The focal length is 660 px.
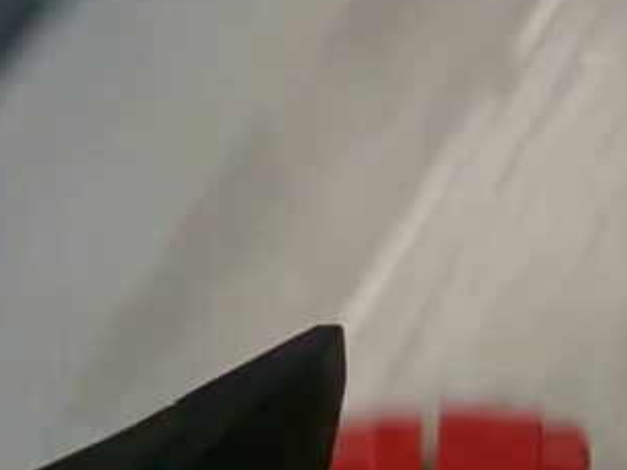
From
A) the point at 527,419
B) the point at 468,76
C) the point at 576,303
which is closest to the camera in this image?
the point at 527,419

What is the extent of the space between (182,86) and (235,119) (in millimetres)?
35

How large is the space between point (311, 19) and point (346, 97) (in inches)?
2.02

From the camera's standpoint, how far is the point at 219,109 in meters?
0.359

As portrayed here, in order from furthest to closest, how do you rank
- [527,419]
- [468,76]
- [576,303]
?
1. [468,76]
2. [576,303]
3. [527,419]

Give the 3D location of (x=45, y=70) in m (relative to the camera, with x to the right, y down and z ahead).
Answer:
(-0.137, -0.087, 0.385)

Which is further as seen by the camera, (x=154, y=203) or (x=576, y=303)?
(x=154, y=203)

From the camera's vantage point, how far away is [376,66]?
13.76 inches

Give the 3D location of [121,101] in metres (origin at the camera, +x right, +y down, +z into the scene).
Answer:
(-0.096, -0.069, 0.371)

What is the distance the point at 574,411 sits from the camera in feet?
0.917

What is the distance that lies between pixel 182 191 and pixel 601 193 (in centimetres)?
20.8

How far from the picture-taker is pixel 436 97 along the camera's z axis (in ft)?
1.108

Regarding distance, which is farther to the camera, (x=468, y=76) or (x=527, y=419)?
(x=468, y=76)

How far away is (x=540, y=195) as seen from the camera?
31.2 cm

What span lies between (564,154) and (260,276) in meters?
0.161

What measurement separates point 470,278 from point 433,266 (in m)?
0.019

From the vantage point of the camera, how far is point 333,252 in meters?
0.324

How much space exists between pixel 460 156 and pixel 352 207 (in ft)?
0.196

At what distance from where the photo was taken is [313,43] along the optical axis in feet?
1.184

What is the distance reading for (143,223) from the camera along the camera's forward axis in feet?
1.139

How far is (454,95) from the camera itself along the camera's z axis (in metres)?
0.336

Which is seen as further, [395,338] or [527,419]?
[395,338]

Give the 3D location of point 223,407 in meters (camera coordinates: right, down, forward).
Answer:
(-0.010, 0.020, 0.078)
